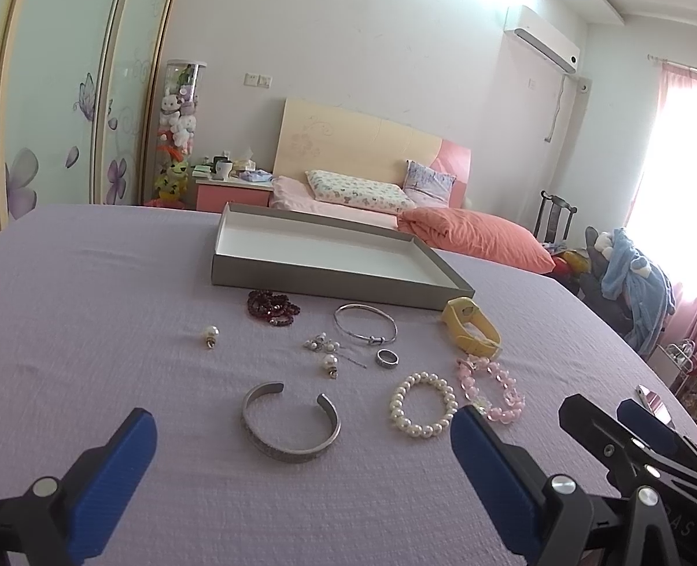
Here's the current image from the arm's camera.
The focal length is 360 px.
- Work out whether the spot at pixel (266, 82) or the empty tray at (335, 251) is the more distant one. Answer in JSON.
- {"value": "spot at pixel (266, 82)"}
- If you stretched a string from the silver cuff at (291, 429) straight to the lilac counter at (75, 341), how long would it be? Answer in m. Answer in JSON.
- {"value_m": 0.189}
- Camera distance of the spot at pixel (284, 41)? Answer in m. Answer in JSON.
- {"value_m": 1.923}
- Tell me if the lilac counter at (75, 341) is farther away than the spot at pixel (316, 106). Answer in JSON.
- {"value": false}
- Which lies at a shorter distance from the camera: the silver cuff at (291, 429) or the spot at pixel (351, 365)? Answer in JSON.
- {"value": "silver cuff at (291, 429)"}
